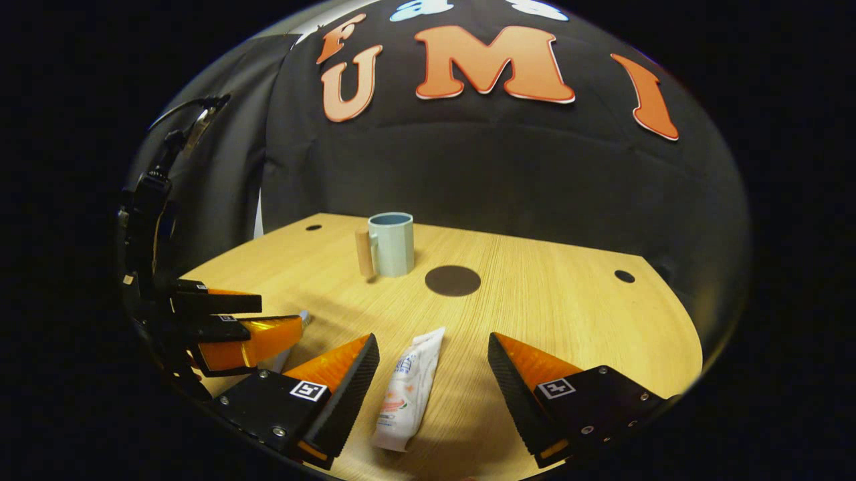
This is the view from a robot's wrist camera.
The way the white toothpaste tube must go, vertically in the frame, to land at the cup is up.
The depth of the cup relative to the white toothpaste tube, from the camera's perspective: farther.
